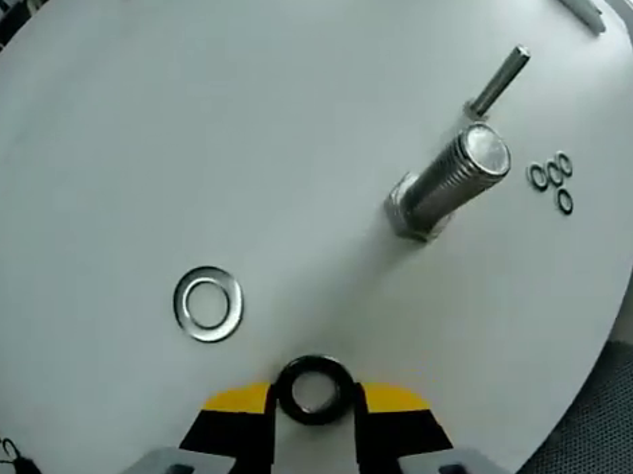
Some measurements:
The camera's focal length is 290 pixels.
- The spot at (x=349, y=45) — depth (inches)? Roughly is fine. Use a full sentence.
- From where the picture was taken, the spot at (x=349, y=45) is about 6 inches away.
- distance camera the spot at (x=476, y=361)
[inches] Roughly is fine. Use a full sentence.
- From where the picture was taken, the spot at (x=476, y=361) is about 5 inches away.
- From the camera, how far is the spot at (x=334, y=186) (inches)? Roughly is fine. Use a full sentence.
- In camera coordinates, the spot at (x=334, y=186) has a depth of 5 inches.
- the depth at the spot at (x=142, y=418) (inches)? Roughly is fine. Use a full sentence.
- The camera is separated from the spot at (x=142, y=418) by 4 inches.
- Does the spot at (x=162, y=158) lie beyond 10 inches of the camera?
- No.
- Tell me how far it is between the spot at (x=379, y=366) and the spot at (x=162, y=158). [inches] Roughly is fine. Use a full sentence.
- The Euclidean distance from the spot at (x=379, y=366) to the spot at (x=162, y=158) measures 6 inches.
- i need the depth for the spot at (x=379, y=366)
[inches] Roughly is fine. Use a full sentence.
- The distance between the camera and the spot at (x=379, y=366) comes out to 5 inches.
